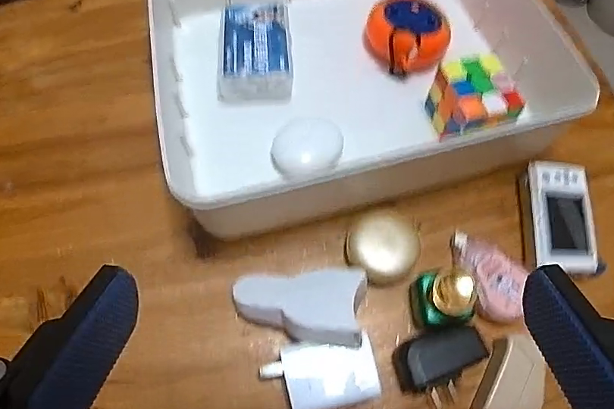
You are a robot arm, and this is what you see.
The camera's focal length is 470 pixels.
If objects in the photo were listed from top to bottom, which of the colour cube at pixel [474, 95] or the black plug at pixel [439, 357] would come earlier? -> The colour cube
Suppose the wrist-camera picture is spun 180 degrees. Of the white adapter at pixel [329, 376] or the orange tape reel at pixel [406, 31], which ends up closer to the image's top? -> The white adapter
